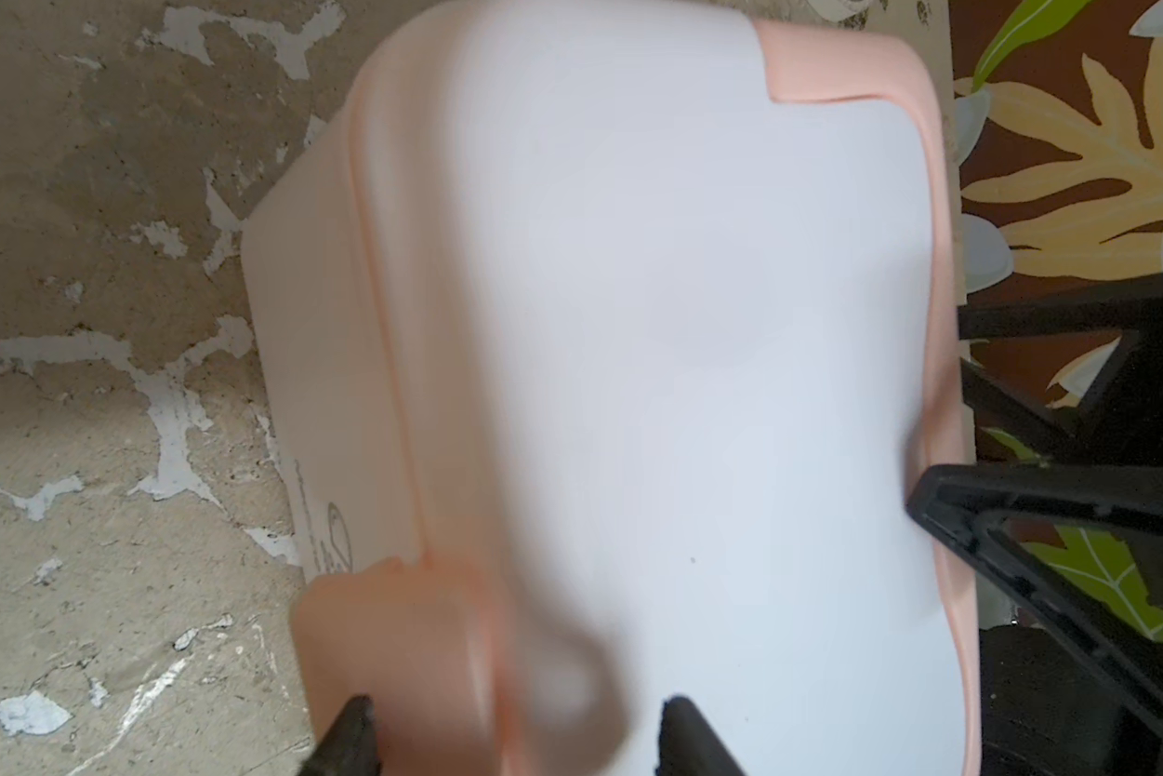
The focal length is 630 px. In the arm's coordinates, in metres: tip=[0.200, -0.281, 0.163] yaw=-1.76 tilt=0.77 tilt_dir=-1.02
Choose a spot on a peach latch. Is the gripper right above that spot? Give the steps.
Peach latch: at (397, 680)
Where the gripper would land: (522, 736)
Gap right in the image ≈ -0.017 m
Gap up in the image ≈ 0.009 m
Image right, in the arm's axes = (cos(yaw), sin(yaw)) = (cos(-1.76), sin(-1.76)) = (-0.188, -0.982)
Image up, in the arm's axes = (-sin(yaw), cos(yaw)) = (0.982, -0.188)
Move = gap right × image right + gap up × image up = -0.017 × (-0.188, -0.982) + 0.009 × (0.982, -0.188) = (0.012, 0.015) m
Goal = tip + move = (0.200, -0.281) + (0.012, 0.015) = (0.212, -0.266) m
Length of the move = √(0.012² + 0.015²) = 0.019 m
Lined up (within 0.02 m)? 0.019 < 0.02, so yes
